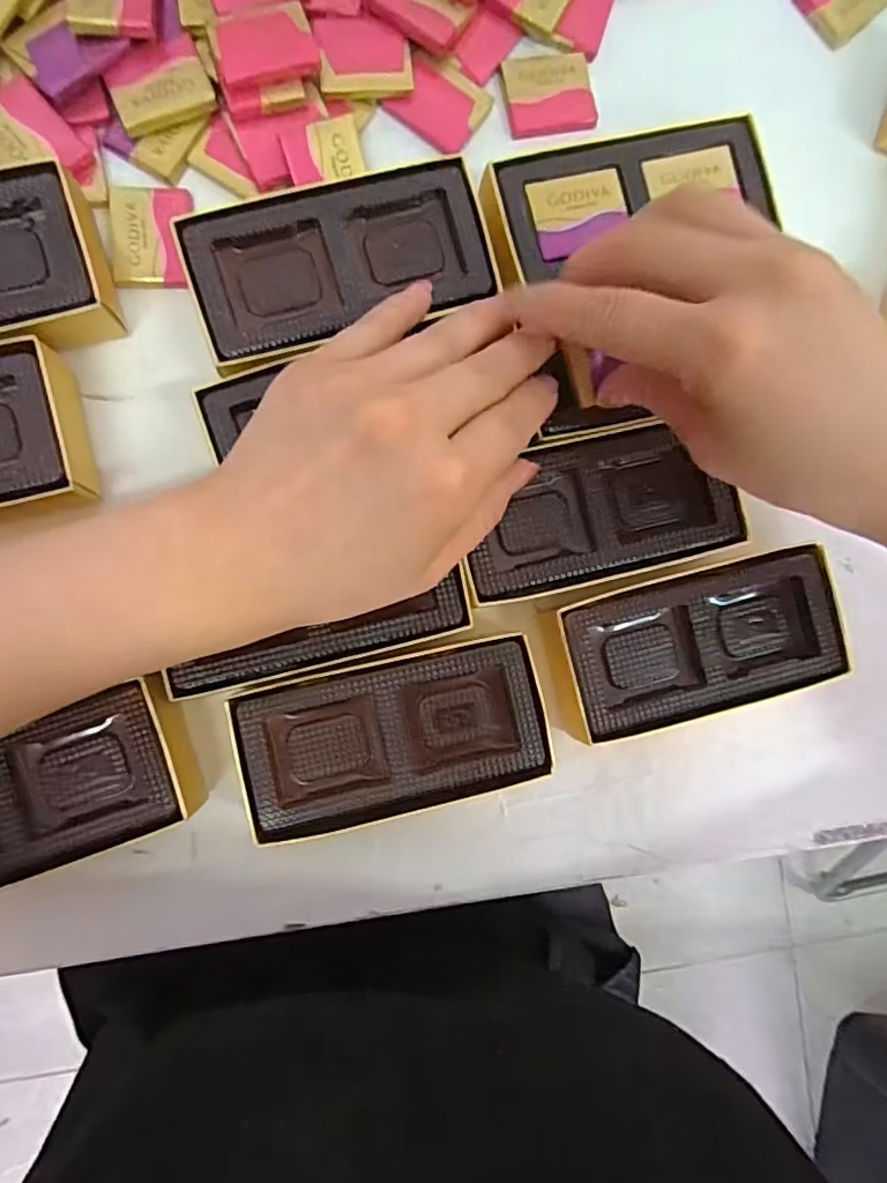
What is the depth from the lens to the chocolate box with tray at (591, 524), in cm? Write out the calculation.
Opposite edges: (467, 564), (738, 495)
Real size parallel to the image plane ≈ 11.3 cm
Size in pixels = sqrt((738 - 467)^2 + (564 - 495)^2) = 280 px
Focal length ≈ 650 px
Depth = focal length * real size / size in pixels = 650 * 11.3 / 280 = 26.2 cm
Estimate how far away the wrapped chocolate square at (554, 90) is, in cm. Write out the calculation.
Opposite edges: (502, 97), (594, 97)
Real size parallel to the image plane ≈ 4.1 cm
Size in pixels = 594 - 502 = 92 px
Depth = focal length * real size / size in pixels = 650 * 4.1 / 92 = 29.0 cm
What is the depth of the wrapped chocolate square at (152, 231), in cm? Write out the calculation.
Opposite edges: (150, 187), (150, 287)
Real size parallel to the image plane ≈ 4.1 cm
Size in pixels = 287 - 187 = 100 px
Depth = focal length * real size / size in pixels = 650 * 4.1 / 100 = 26.6 cm
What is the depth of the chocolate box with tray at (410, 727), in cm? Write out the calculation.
Opposite edges: (239, 777), (542, 702)
Real size parallel to the image plane ≈ 12.2 cm
Size in pixels = sqrt((542 - 239)^2 + (777 - 702)^2) = 312 px
Depth = focal length * real size / size in pixels = 650 * 12.2 / 312 = 25.4 cm
